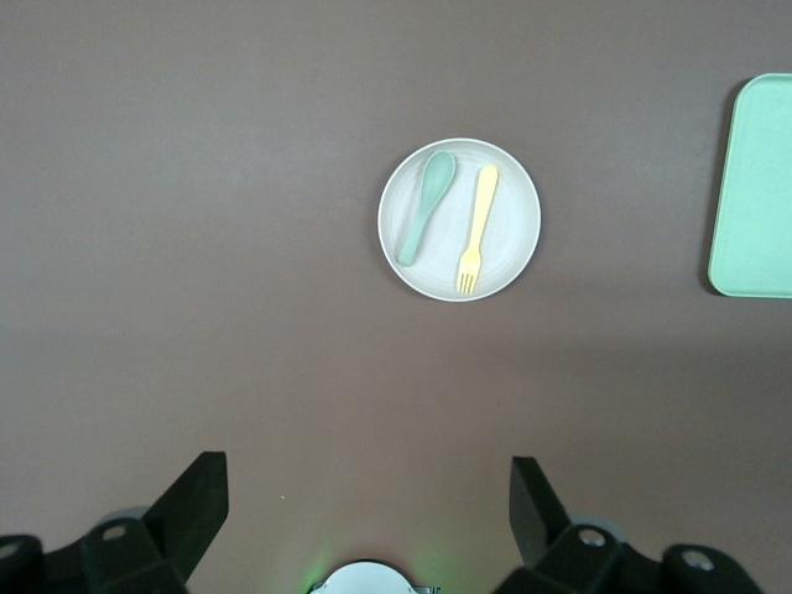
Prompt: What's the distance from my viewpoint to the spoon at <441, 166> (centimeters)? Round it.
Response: 59 cm.

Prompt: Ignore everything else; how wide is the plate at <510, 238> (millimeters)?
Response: 202 mm.

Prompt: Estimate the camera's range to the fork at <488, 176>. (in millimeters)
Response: 592 mm.

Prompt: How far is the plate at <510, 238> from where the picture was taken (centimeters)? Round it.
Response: 61 cm.

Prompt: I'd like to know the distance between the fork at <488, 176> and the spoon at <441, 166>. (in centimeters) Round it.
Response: 6 cm.

